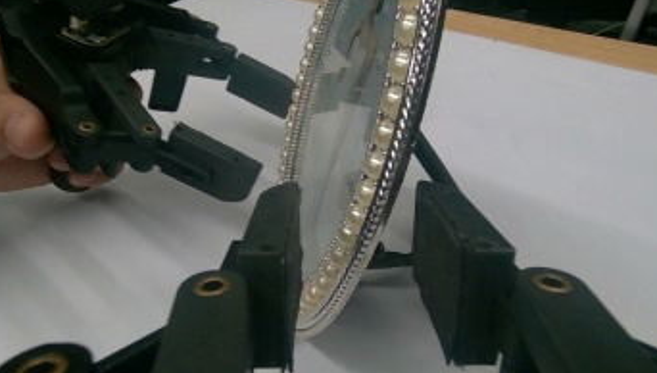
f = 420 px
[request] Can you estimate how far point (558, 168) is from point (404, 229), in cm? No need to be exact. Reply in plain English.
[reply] Point (404, 229) and point (558, 168) are 11 cm apart.
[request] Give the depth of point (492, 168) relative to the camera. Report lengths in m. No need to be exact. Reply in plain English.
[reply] The estimated depth of point (492, 168) from the camera is 0.27 m.
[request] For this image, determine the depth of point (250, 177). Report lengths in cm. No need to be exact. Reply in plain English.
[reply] The camera sees point (250, 177) at a depth of 18 cm.
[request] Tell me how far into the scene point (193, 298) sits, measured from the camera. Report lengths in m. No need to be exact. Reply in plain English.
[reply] From the lens, point (193, 298) is about 0.06 m away.
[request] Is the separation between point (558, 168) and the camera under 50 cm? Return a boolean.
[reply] True
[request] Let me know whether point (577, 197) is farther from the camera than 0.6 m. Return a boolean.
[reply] False
